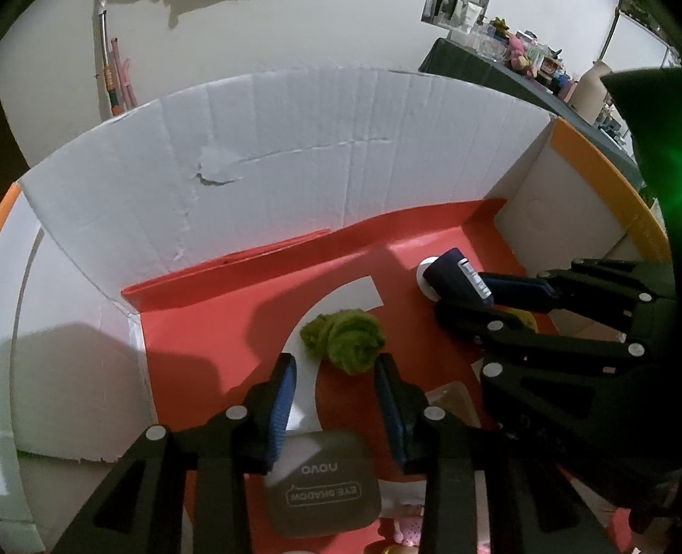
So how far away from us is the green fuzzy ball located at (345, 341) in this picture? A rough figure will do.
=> ~0.11 m
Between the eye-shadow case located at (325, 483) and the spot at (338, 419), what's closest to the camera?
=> the eye-shadow case located at (325, 483)
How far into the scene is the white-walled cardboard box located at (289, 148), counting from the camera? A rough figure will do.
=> ~0.10 m
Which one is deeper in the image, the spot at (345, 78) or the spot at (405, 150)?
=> the spot at (405, 150)
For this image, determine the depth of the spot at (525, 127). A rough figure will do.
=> ~0.12 m
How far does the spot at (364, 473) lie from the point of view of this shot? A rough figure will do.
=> ~0.09 m
